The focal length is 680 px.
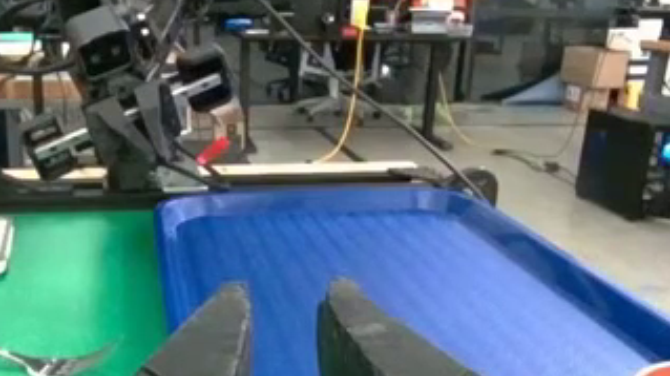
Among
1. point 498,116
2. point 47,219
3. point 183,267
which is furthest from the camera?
point 498,116

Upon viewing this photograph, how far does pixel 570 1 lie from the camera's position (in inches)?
196.95

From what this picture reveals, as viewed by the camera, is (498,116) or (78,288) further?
(498,116)

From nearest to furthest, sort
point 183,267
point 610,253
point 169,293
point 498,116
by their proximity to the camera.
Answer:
point 169,293 < point 183,267 < point 610,253 < point 498,116

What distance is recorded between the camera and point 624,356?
1.668 ft

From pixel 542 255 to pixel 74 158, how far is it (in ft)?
1.391

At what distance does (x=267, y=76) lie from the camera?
468.5 cm

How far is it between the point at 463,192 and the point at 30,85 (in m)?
1.238

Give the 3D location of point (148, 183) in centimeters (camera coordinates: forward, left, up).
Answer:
(75.9, 21.4, 0.5)

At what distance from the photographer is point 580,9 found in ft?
16.514

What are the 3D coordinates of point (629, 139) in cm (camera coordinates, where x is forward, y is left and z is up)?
(350.6, -138.2, 22.8)

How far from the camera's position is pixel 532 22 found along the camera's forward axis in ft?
16.349

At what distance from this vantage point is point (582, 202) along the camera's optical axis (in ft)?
12.168

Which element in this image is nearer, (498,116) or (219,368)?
(219,368)

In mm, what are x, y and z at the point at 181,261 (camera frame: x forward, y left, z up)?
(592, 136, -65)

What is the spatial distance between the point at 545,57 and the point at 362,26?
62.90 inches

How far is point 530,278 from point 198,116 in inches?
12.89

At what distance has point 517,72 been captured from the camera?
16.569 feet

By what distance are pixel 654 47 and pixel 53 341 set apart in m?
3.717

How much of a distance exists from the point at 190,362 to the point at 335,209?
69.3 centimetres

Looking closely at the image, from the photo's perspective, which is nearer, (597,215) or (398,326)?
(398,326)

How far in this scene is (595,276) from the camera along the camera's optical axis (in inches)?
23.42

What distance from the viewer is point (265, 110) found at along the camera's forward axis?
480.4cm
